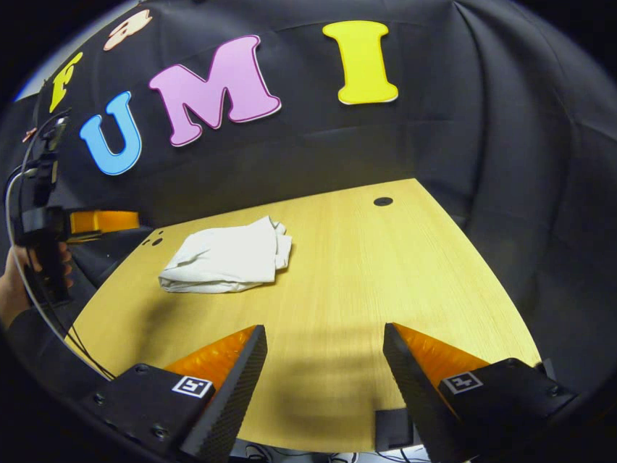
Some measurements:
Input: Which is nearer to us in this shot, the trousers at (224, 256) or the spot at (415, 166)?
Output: The trousers at (224, 256)
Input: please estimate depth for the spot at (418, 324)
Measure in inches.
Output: 11.1 in
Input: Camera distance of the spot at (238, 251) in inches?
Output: 20.3 in
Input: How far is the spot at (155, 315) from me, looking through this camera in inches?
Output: 16.7 in
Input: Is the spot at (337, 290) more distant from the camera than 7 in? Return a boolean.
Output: True
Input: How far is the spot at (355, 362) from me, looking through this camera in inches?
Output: 10.2 in
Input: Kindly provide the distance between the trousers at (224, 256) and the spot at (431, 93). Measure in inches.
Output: 28.9 in
